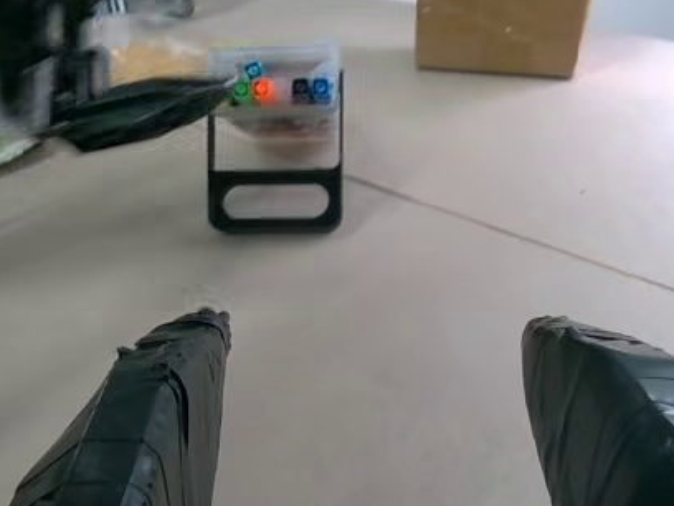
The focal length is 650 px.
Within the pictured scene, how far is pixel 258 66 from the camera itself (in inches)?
14.19

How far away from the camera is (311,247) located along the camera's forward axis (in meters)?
0.371

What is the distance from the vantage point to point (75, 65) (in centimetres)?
29.5

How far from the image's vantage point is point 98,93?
299 millimetres

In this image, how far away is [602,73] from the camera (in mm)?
597

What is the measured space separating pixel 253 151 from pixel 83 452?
377 mm

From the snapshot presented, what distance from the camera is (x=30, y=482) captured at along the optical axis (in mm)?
60

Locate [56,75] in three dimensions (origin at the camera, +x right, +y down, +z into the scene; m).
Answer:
(-0.126, -0.080, 0.290)

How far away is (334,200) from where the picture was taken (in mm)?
379

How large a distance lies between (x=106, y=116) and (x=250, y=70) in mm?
92

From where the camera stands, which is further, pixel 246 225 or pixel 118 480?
pixel 246 225

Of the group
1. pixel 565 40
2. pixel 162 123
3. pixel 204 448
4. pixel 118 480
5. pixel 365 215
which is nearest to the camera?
pixel 118 480

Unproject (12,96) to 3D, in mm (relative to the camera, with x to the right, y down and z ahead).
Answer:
(-145, -70, 286)

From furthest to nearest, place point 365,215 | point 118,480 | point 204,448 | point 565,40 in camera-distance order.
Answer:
1. point 565,40
2. point 365,215
3. point 204,448
4. point 118,480

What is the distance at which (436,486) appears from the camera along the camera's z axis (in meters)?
0.234

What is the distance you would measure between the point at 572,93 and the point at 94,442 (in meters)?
0.566

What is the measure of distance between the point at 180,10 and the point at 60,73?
1.677 ft

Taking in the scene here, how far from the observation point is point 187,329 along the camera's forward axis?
3.50 inches

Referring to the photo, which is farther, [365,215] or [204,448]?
[365,215]

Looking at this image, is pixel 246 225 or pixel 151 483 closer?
pixel 151 483

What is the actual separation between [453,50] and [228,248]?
1.081ft

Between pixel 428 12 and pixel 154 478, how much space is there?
0.581m

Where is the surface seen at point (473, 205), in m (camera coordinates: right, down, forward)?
(0.082, -0.028, 0.403)
